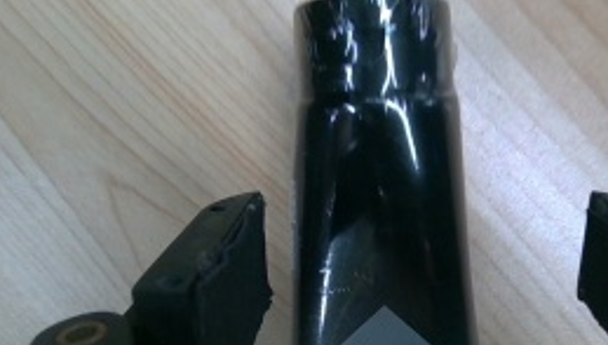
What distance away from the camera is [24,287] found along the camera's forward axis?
0.511ft

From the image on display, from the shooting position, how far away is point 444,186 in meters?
0.113

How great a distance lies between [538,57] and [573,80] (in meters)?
0.012

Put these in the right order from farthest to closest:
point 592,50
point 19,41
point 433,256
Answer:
point 19,41 > point 592,50 > point 433,256

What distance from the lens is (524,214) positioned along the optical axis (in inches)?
5.49

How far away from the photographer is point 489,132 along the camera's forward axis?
14.1 centimetres

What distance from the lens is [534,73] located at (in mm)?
140

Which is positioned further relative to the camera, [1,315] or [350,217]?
[1,315]

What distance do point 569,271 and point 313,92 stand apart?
90 millimetres

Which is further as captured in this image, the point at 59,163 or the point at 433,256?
the point at 59,163

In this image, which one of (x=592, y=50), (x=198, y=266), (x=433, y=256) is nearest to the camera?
(x=198, y=266)

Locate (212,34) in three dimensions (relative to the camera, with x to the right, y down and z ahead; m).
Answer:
(-0.025, -0.039, 0.152)

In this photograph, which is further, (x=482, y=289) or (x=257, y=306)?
(x=482, y=289)

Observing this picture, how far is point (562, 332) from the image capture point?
13.7 cm

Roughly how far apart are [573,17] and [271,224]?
0.347 ft

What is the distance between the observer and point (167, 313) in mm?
69

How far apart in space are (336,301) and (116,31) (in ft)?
0.327

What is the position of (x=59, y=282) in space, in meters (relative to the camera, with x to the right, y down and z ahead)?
(-0.068, 0.032, 0.155)

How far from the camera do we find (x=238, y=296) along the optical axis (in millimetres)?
84

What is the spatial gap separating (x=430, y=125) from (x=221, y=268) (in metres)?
0.059

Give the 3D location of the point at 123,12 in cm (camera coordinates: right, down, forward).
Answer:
(-5.0, -4.5, 15.5)

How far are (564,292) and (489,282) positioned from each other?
0.022 meters

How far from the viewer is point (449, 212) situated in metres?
0.113
